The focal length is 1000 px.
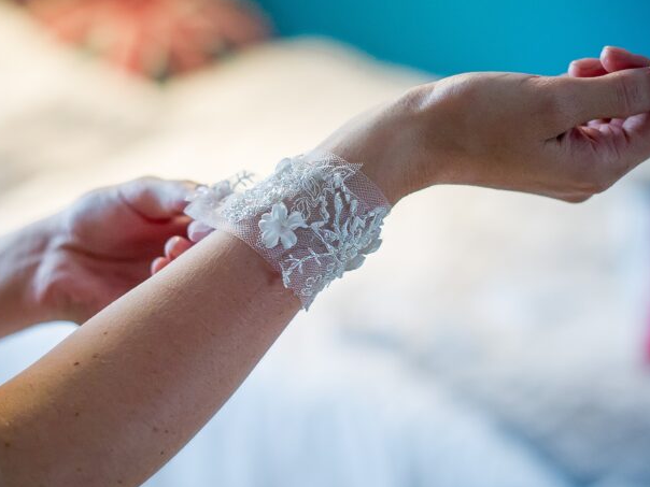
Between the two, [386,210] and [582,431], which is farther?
[582,431]

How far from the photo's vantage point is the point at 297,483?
1.32m

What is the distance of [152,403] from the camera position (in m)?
0.59

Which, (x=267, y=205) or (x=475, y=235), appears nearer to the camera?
(x=267, y=205)

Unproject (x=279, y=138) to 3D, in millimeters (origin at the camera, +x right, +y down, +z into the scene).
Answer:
(-91, -210, 1983)

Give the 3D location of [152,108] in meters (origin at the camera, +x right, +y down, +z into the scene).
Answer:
(-0.39, -0.31, 2.24)

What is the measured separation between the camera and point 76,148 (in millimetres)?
1981

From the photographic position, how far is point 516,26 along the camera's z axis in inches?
88.9

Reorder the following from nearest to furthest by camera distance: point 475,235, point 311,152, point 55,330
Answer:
point 311,152 < point 55,330 < point 475,235

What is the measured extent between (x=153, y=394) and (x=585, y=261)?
1201 mm

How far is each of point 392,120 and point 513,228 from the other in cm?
110

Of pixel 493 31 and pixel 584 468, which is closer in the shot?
pixel 584 468

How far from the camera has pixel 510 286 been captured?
158 centimetres

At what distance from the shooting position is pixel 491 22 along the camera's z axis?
231 centimetres

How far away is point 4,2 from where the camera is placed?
2.43 meters

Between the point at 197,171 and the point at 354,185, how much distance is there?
3.82ft

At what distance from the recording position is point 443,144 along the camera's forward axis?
71cm

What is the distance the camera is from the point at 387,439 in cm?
128

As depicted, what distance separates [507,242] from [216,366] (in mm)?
1168

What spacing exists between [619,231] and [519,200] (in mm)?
223

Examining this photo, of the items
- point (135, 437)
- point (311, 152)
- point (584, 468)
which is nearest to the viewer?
point (135, 437)

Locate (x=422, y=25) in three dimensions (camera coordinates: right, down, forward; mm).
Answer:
(240, -539, 2474)

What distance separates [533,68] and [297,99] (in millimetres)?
510
